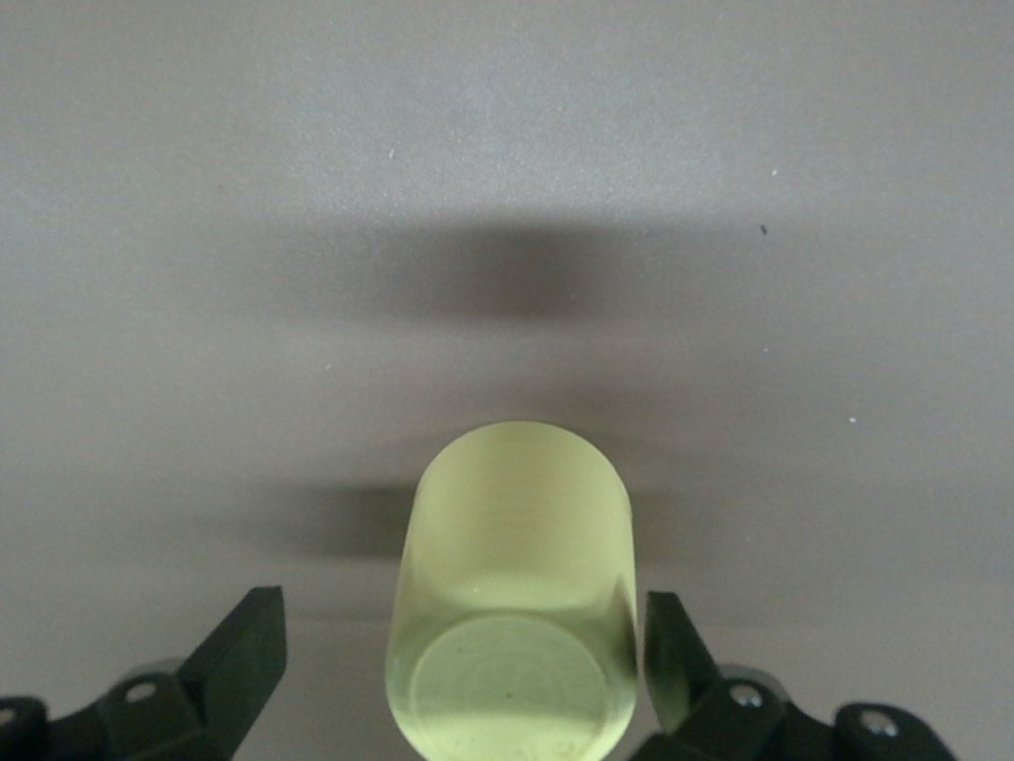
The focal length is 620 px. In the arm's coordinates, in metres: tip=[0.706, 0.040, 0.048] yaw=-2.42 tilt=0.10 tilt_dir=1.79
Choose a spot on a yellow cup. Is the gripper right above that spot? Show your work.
Yellow cup: pixel (517, 611)
Going straight down, the gripper lands at: (470, 606)
Offset right in the image ≈ 0.014 m
Offset up in the image ≈ 0.020 m
Image right, in the arm's axes = (cos(yaw), sin(yaw)) = (cos(-2.42), sin(-2.42)) = (-0.751, -0.661)
Image up, in the arm's axes = (-sin(yaw), cos(yaw)) = (0.661, -0.751)
Move = offset right × image right + offset up × image up = 0.014 × (-0.751, -0.661) + 0.020 × (0.661, -0.751) = (0.003, -0.024) m
Target = tip + move = (0.706, 0.040) + (0.003, -0.024) = (0.709, 0.016) m
Distance to move = √(0.003² + (-0.024)²) = 0.024 m
Lined up (within 0.02 m)? 0.024 ≥ 0.02, so no
